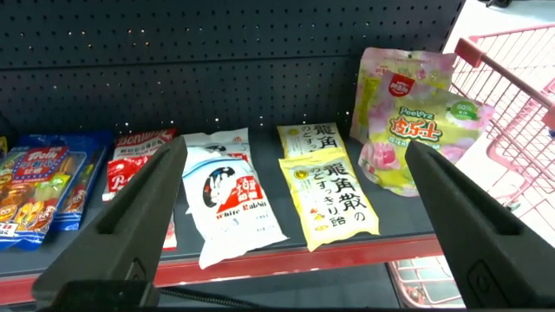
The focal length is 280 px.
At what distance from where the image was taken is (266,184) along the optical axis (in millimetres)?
457

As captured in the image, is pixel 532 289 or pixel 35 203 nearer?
pixel 532 289

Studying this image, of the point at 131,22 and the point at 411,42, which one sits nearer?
the point at 131,22

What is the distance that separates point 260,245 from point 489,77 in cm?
41.2

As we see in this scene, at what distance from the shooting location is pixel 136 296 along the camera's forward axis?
60mm

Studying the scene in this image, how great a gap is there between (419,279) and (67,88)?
81.5 cm

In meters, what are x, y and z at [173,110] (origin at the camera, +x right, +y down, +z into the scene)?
(-0.179, -0.089, 0.500)

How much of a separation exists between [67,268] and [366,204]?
0.397 metres

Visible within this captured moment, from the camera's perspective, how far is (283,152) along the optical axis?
19.89 inches

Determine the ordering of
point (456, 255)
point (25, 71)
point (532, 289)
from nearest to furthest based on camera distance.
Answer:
point (532, 289) → point (456, 255) → point (25, 71)

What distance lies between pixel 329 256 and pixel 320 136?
213 millimetres

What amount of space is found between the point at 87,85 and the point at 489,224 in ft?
1.762

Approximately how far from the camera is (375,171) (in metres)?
0.454

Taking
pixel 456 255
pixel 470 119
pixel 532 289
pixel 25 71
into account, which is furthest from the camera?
pixel 25 71

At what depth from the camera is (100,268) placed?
6.8cm

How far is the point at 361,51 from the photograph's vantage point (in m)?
0.460

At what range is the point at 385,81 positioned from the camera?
40.8 cm

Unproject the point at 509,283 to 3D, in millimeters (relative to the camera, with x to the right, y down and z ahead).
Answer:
(58, 30, 71)

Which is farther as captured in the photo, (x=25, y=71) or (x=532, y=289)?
(x=25, y=71)

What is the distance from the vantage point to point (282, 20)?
415mm

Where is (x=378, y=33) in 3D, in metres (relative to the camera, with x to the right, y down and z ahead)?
(0.160, -0.200, 0.443)

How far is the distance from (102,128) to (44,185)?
0.135 metres

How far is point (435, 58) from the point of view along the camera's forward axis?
0.426 m
